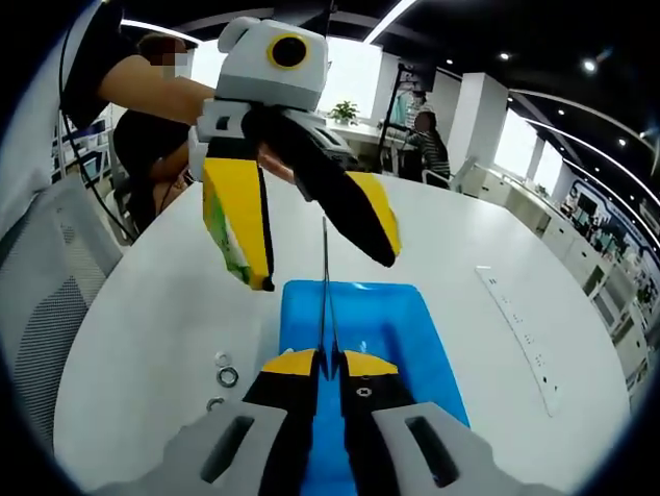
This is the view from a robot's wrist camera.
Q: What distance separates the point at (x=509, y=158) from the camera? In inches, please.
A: 132.8 in
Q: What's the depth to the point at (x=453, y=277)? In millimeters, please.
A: 296 mm
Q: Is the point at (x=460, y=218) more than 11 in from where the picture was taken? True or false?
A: true
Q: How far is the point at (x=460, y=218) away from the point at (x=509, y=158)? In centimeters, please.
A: 502.7 cm
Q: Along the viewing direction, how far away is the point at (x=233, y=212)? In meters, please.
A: 0.066 m
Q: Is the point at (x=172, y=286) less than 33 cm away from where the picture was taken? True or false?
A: true
